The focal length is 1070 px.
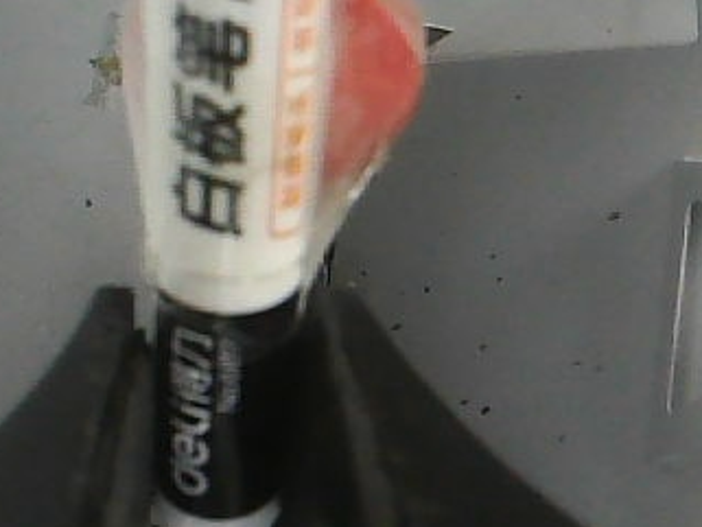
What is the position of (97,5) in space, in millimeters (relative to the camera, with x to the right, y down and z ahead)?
(-259, -263, 1060)

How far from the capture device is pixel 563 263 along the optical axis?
662 millimetres

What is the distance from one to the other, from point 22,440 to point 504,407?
62.0cm

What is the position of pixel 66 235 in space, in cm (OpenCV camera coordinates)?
(-27.7, -2.6, 103.2)

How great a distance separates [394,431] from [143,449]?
0.03m

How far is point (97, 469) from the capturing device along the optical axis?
3.14 inches

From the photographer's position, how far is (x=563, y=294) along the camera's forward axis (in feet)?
2.16

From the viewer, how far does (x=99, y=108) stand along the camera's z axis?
3.449ft

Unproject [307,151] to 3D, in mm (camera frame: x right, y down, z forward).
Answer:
(-4, -9, 91)

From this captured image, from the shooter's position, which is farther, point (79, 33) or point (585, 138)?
point (79, 33)

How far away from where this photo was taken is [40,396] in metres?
0.09

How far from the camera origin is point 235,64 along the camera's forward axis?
0.267ft

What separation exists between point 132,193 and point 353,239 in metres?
0.27

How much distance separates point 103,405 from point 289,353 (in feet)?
0.07

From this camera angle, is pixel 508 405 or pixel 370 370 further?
pixel 508 405

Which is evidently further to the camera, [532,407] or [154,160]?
[532,407]

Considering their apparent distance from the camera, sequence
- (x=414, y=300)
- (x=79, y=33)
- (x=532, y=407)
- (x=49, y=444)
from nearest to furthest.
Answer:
(x=49, y=444), (x=532, y=407), (x=414, y=300), (x=79, y=33)

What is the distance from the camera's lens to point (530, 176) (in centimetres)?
70.5

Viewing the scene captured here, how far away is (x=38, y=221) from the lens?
1.02 meters

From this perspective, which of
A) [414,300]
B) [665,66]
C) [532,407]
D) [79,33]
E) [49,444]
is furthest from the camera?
[79,33]

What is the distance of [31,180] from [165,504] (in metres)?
0.96

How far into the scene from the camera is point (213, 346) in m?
0.10

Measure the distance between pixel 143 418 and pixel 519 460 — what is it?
23.08 inches
